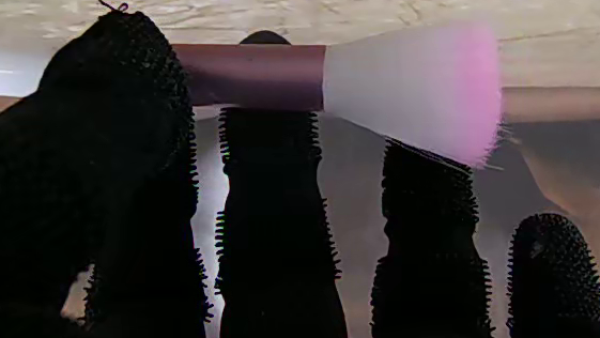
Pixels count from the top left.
- the spot at (520, 94) depth estimate: 18.4 in.
- the spot at (196, 9) depth estimate: 9.2 in.
- the spot at (357, 285) depth estimate: 18.7 in.
- the spot at (245, 26) depth estimate: 10.4 in.
